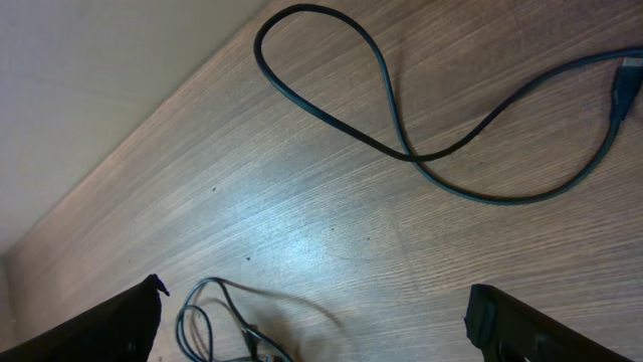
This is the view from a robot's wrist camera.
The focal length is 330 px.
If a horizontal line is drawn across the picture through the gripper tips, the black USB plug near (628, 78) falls above it.
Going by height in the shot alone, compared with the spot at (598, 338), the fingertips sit higher.
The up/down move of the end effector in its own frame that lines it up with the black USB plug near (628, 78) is 0.040m up.
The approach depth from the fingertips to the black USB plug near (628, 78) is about 0.179m.
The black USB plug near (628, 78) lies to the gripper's right.
